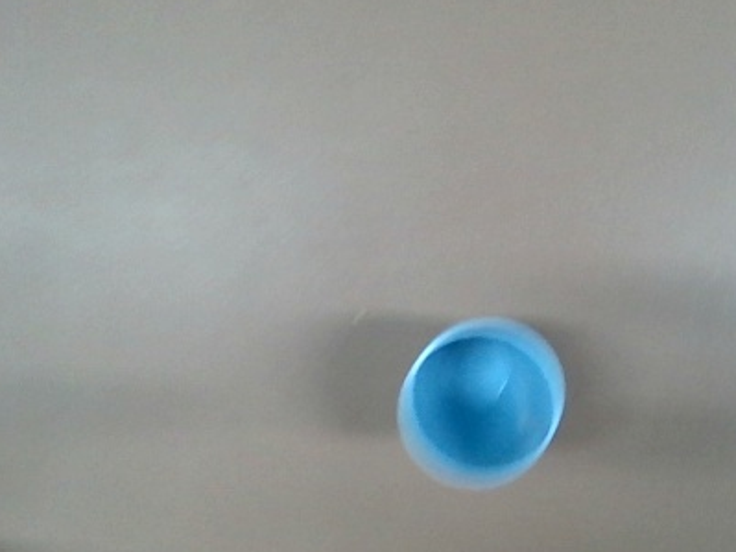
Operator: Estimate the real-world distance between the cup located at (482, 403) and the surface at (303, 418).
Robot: Approx. 0.113 m
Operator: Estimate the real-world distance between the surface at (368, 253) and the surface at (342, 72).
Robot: Approx. 0.109 m
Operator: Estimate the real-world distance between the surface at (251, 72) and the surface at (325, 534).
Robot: Approx. 0.290 m
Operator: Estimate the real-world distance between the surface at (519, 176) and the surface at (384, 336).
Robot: Approx. 0.129 m
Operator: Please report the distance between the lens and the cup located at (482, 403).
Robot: Approx. 0.436 m
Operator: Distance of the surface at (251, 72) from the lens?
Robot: Approx. 0.452 m
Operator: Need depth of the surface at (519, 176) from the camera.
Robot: Approx. 0.438 m
